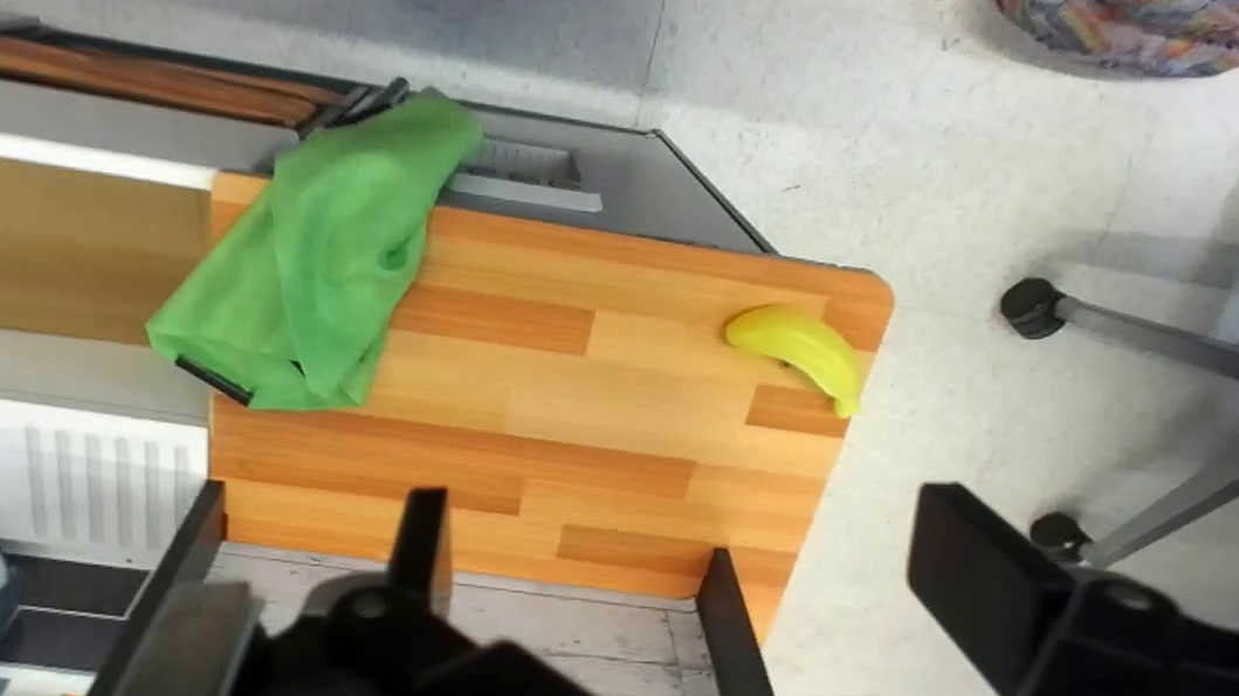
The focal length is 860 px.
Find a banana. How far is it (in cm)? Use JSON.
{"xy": [773, 331], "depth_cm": 50.1}
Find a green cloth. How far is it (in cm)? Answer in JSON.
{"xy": [275, 314], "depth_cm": 48.4}
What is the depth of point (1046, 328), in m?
1.235
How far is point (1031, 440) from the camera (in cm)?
137.3
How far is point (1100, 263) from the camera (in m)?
1.233
